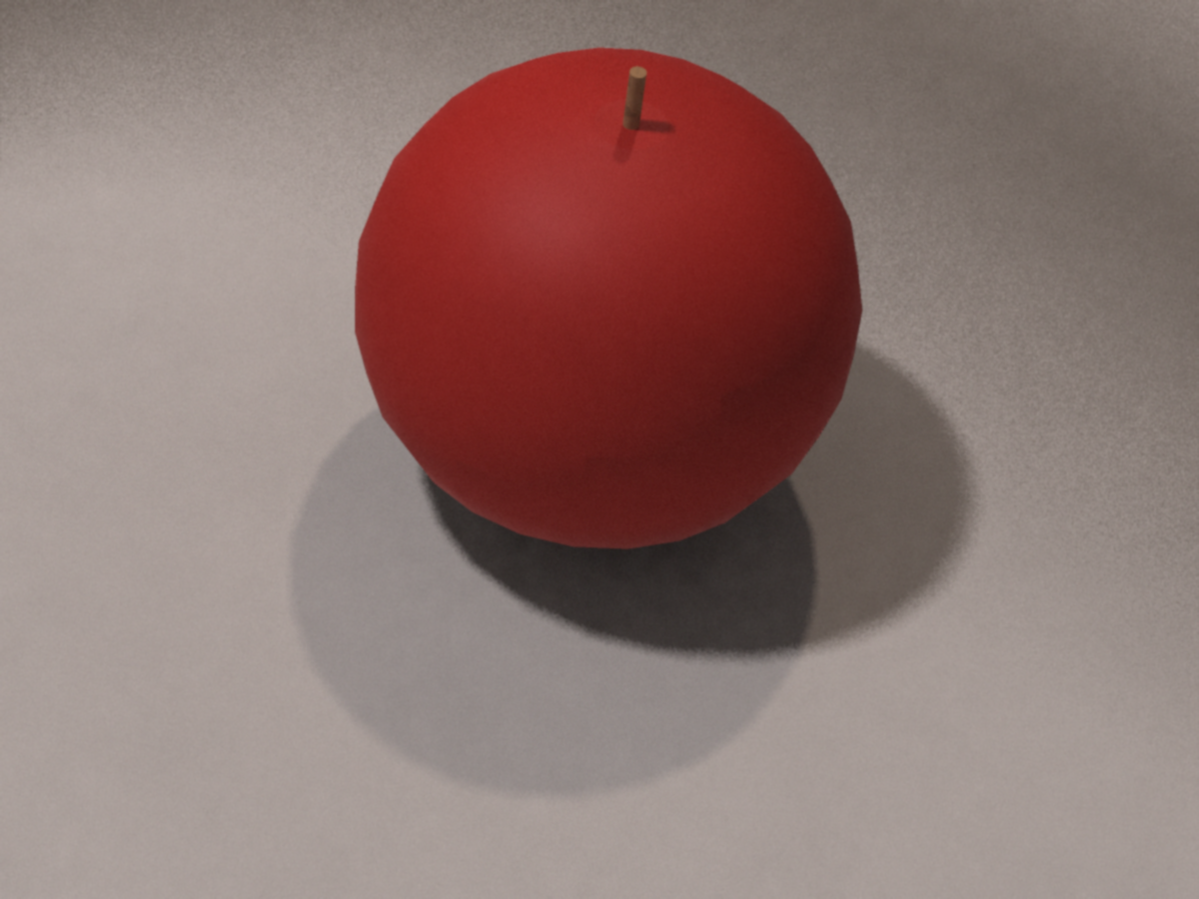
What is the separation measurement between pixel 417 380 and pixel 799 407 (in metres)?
0.06

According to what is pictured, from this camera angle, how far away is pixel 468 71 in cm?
81.6

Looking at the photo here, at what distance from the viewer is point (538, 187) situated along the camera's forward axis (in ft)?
2.28

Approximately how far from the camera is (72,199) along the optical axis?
78.5 cm

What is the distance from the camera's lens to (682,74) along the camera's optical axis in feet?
2.35

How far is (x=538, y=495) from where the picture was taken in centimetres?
70.7

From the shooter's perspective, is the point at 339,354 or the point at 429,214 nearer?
the point at 429,214

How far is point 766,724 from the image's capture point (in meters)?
0.72

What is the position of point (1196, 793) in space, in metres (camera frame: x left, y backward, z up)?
(-0.090, -0.717, -0.052)

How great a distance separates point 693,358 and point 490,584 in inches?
2.39

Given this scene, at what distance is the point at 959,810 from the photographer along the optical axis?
71.0 cm

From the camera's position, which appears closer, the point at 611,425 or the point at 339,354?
the point at 611,425

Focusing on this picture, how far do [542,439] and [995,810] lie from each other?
0.09 m

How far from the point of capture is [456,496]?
724mm

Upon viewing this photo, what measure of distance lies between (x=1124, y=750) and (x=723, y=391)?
8.6 cm

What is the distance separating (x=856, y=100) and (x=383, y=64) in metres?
0.08

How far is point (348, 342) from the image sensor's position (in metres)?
0.77

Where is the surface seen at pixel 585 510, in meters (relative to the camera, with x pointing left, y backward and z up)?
(0.002, -0.707, -0.009)

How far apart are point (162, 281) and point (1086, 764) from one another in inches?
6.76

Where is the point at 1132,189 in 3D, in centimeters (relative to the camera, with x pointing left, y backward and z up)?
(-9.1, -81.2, 4.4)
